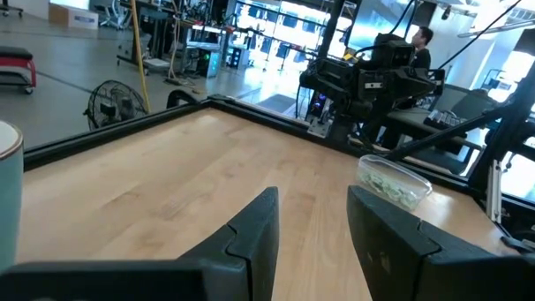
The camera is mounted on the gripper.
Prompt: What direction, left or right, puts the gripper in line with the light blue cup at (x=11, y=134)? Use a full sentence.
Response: Compared with the jaws, the light blue cup at (x=11, y=134) is off to the left.

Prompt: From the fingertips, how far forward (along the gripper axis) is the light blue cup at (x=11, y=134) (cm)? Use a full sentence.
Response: The light blue cup at (x=11, y=134) lies ahead of the gripper tips, along the gripper axis, by 10 cm.

